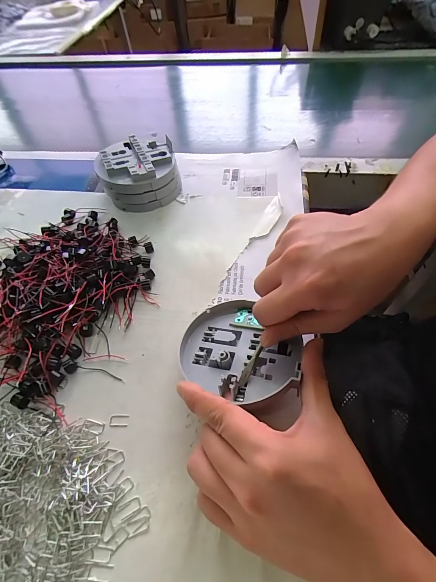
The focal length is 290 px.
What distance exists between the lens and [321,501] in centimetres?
16.2

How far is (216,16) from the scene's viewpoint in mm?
1944

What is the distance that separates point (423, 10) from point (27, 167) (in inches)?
35.94

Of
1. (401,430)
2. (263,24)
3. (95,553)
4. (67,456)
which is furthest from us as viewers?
(263,24)

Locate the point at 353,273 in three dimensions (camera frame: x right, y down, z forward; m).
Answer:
(0.094, -0.012, 0.204)

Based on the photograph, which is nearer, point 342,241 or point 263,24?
point 342,241

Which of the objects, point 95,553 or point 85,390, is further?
point 85,390

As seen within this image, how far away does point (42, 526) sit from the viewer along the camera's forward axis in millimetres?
206

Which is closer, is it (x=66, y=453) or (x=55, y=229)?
(x=66, y=453)

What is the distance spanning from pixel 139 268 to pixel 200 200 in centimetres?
13.4

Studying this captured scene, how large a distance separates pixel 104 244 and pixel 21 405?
18.2 centimetres

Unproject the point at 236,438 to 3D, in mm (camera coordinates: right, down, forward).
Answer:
(12, 93, 184)

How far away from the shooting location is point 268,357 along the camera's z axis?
24.8 centimetres

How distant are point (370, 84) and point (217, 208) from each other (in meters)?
0.640

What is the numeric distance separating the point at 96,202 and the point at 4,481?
0.343m

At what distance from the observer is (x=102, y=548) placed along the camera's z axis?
0.201 metres

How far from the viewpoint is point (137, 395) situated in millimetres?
260

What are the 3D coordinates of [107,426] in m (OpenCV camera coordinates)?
(-0.093, 0.114, 0.246)

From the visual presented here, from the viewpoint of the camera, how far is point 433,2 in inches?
25.36

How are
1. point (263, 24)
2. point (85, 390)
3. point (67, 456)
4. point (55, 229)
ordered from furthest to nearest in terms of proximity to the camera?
point (263, 24) → point (55, 229) → point (85, 390) → point (67, 456)

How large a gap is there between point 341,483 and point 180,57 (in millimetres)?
885

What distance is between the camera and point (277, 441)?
0.174 meters

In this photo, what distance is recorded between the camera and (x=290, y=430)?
18.8 cm
